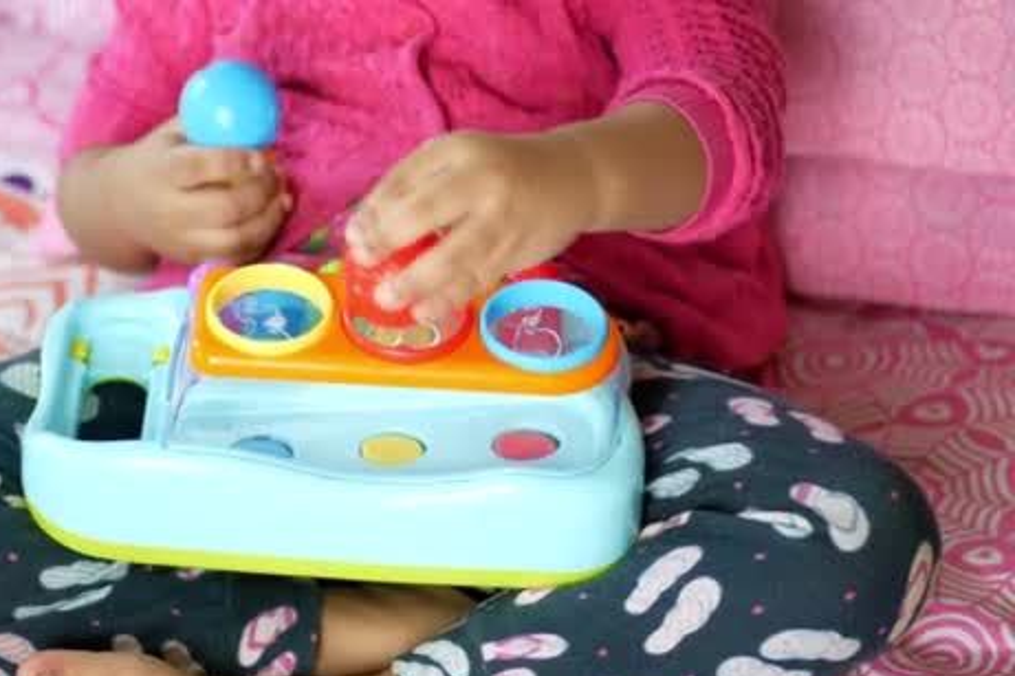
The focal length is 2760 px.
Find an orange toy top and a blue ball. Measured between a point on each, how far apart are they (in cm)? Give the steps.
Orange toy top: at (351, 357), depth ≈ 121.0 cm
Blue ball: at (230, 106), depth ≈ 127.4 cm
Difference across the image ≈ 12.9 cm
Depth difference = 127.4 - 121.0 = 6.4 cm
Straight-line distance = √(difference across the image² + depth difference²) = √(12.9² + 6.4²) = 14.4 cm
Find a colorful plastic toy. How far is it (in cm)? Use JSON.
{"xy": [340, 437], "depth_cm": 121.4}
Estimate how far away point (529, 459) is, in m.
1.208
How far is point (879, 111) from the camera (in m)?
1.510
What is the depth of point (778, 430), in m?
1.278
